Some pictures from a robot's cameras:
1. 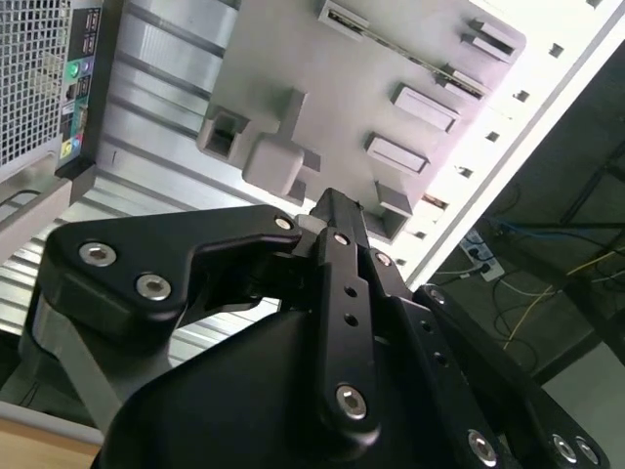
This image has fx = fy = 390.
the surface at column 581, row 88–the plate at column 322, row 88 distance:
221 millimetres
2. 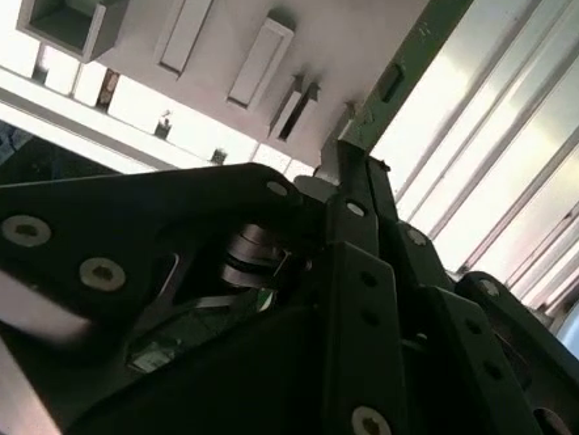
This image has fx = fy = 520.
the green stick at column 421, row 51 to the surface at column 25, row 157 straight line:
1297 millimetres
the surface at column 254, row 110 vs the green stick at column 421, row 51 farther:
the surface at column 254, row 110
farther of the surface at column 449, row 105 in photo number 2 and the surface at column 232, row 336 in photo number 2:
the surface at column 449, row 105 in photo number 2
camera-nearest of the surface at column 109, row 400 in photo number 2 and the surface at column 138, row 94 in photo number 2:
the surface at column 109, row 400 in photo number 2
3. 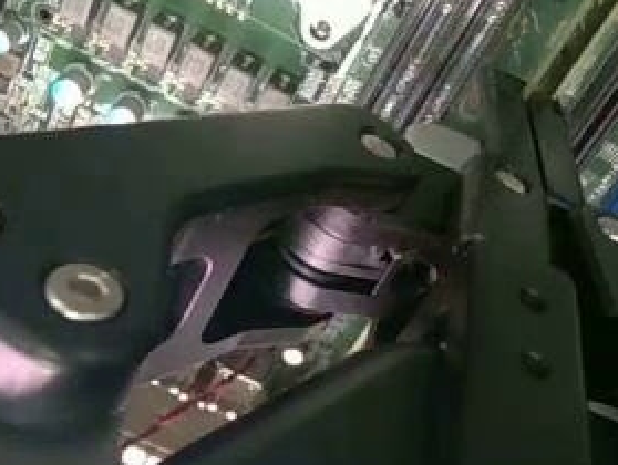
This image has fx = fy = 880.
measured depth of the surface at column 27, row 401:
74 millimetres
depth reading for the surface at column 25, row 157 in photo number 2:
1275 millimetres
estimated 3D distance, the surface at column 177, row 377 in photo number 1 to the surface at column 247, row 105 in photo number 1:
310 millimetres
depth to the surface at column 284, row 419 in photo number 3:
78 millimetres
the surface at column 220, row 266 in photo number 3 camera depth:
105 millimetres
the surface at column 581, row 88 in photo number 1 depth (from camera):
326 millimetres
